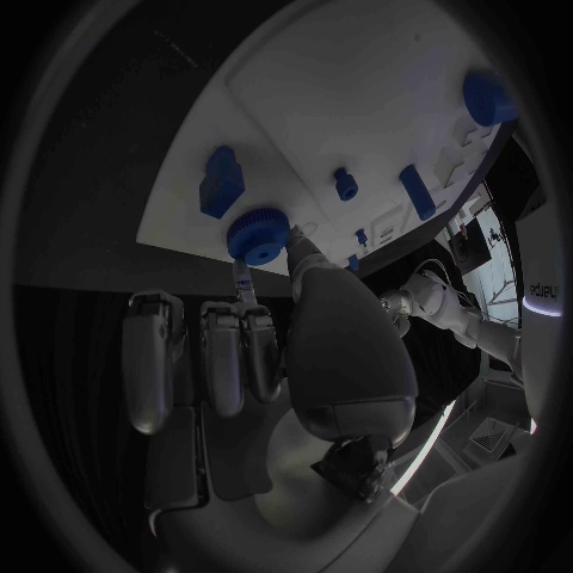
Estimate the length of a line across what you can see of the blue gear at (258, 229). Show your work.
True size ≈ 4.5 cm
Edge pixels: (258, 209), (258, 265)
Apparent size = 265 − 209 = 56 px
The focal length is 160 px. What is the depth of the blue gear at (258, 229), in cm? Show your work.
Depth = focal length × true size ÷ apparent size = 160 × 4.5 ÷ 56 = 12.9 cm
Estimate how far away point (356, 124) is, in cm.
6.3
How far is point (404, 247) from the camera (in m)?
0.45
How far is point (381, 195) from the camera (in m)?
0.13
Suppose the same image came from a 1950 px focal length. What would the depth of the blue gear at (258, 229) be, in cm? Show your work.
Depth = focal length × true size ÷ apparent size = 1950 × 4.5 ÷ 56 = 156.7 cm
